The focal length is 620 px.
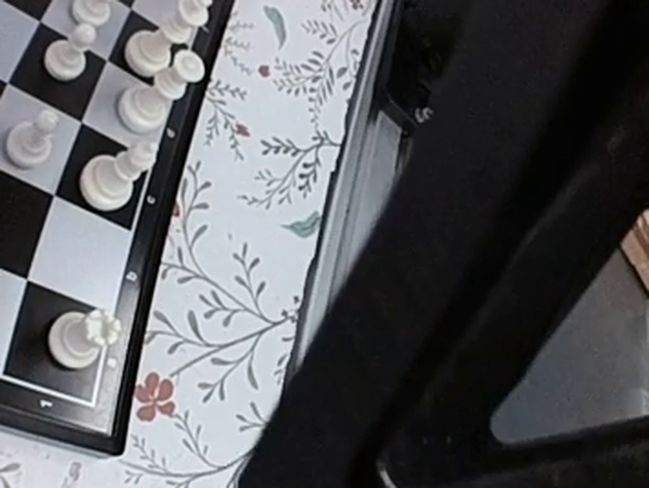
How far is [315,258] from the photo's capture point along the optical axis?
307 millimetres

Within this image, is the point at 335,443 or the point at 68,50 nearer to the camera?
the point at 335,443

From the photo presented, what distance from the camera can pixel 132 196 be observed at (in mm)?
223

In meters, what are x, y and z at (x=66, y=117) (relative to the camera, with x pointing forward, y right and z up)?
(0.212, -0.094, 0.047)

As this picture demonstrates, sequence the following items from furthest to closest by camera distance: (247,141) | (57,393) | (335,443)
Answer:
(247,141) > (57,393) > (335,443)

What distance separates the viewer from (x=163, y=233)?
0.229m

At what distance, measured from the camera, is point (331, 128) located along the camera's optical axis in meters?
0.346

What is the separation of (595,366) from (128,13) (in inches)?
18.37

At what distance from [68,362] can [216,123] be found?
0.142m

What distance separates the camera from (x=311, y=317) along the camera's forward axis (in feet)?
0.961

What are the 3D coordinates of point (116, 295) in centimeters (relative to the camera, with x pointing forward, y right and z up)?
(20.7, -7.2, -1.7)

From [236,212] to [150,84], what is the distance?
0.229 ft

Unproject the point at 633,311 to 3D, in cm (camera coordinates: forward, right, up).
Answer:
(63.0, 34.2, -7.2)

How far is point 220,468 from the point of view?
232 millimetres

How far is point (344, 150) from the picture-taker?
1.142 ft

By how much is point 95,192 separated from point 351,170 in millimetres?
170

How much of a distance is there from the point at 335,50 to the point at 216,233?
16.3 centimetres

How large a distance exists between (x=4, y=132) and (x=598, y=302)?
52.7 cm

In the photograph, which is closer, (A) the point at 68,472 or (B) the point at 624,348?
(A) the point at 68,472

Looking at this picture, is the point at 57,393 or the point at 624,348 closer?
the point at 57,393

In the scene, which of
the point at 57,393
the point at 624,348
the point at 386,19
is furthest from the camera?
the point at 624,348

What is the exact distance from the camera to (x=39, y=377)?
0.179 meters

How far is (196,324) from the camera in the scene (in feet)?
0.808
